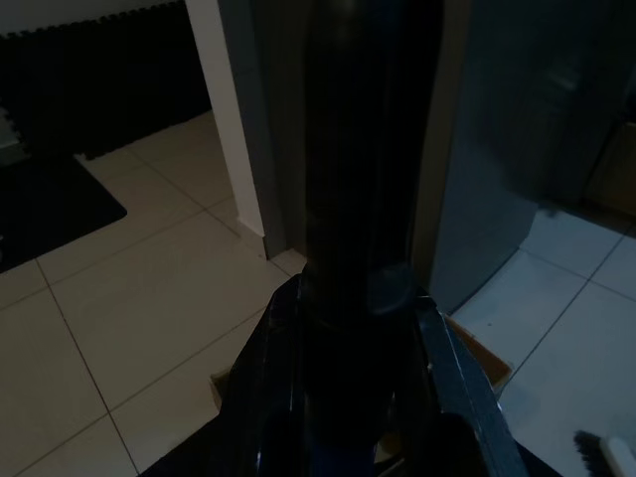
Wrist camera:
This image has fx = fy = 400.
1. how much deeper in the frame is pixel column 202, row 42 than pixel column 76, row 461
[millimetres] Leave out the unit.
123
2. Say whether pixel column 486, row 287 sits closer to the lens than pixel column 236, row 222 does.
yes
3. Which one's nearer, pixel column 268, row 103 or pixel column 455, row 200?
pixel column 455, row 200
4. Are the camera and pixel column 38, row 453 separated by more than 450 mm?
yes
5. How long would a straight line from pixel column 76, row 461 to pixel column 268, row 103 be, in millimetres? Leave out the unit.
899
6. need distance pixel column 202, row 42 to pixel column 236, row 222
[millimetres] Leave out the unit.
639
